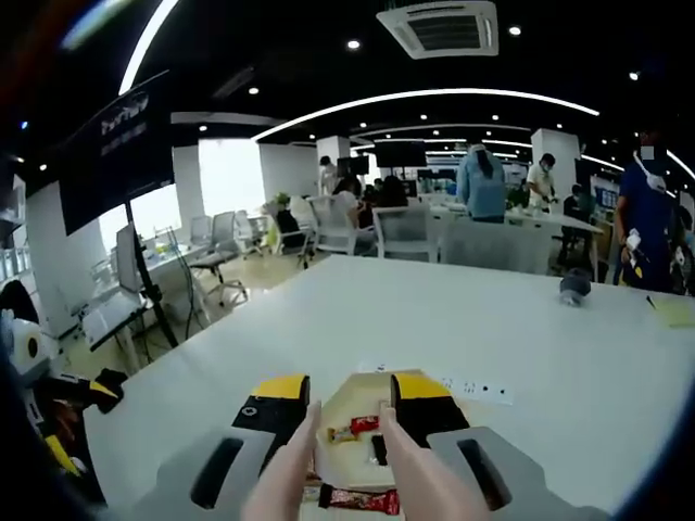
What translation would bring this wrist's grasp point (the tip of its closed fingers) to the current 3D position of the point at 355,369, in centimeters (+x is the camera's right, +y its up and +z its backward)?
(-0.4, -13.3, -27.4)

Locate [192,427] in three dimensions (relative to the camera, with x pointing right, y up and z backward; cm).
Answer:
(-27.3, -27.2, -25.1)

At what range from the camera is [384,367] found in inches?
15.72

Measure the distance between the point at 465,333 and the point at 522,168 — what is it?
6.791 meters

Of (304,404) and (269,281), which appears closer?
(304,404)

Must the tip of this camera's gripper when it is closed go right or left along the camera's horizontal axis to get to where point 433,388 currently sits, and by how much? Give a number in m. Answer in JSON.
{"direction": "right", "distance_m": 0.024}

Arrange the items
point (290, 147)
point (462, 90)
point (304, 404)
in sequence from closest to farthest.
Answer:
1. point (304, 404)
2. point (462, 90)
3. point (290, 147)

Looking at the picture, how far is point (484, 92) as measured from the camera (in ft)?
7.424

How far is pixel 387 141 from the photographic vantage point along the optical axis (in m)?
2.383

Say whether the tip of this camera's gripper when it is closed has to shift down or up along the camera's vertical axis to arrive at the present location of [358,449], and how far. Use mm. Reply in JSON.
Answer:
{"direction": "down", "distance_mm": 189}

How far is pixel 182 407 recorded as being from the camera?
0.287 metres

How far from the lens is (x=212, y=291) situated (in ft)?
8.159

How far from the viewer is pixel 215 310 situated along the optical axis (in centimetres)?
212.9

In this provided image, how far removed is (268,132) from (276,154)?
3.294ft

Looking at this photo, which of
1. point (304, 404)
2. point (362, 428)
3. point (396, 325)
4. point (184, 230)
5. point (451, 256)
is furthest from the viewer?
point (184, 230)

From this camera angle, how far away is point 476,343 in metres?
0.419

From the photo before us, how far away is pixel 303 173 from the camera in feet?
20.059

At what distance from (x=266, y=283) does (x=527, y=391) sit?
290.5cm

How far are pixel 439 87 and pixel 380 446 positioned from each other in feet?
14.295

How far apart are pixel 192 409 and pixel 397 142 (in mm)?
2836

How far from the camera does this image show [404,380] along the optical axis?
96 mm

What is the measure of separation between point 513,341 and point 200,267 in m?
2.687

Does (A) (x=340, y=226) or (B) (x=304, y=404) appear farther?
(A) (x=340, y=226)

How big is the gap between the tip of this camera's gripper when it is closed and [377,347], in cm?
34.8

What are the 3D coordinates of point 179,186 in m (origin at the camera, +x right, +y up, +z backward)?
(-3.414, 1.650, -3.404)

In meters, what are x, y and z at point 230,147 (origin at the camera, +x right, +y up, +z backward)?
(-2.799, 2.830, -4.244)

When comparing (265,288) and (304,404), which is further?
(265,288)
